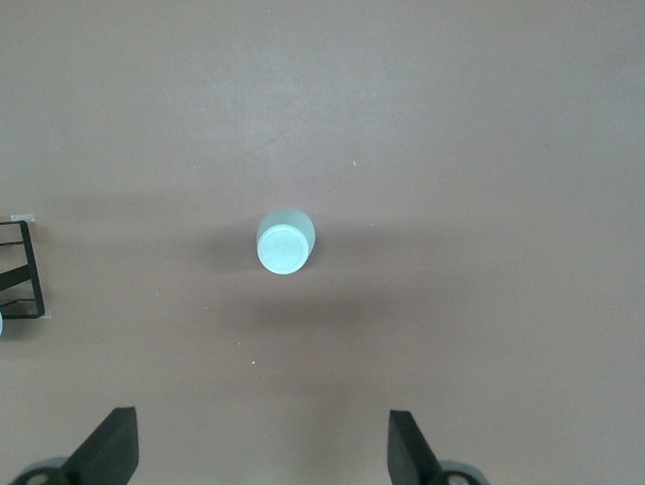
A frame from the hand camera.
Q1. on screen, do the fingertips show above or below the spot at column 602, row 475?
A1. Above

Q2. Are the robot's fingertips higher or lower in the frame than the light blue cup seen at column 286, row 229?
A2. Lower

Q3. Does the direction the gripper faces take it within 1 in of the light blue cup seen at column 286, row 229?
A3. Nope

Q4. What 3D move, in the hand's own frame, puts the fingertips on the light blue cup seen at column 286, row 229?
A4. 0.2 in to the right, 2.5 in up, 12.0 in forward

